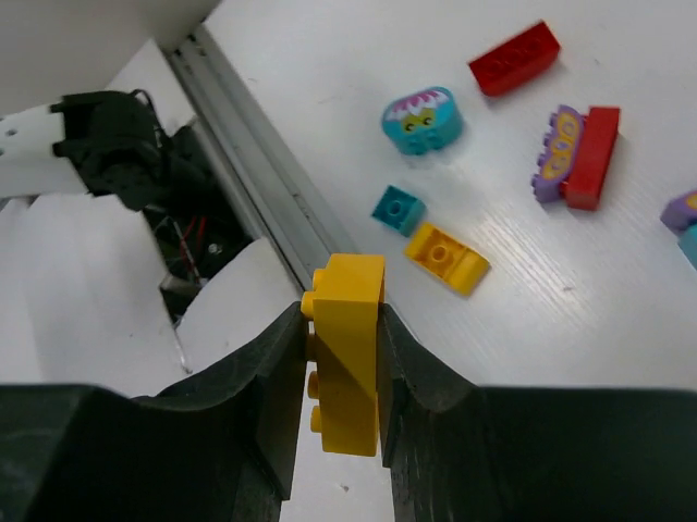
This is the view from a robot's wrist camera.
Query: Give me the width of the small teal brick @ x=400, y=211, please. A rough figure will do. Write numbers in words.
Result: four centimetres
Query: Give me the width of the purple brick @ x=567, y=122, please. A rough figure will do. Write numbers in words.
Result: two centimetres
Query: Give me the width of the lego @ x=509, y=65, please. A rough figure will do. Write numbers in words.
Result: four centimetres
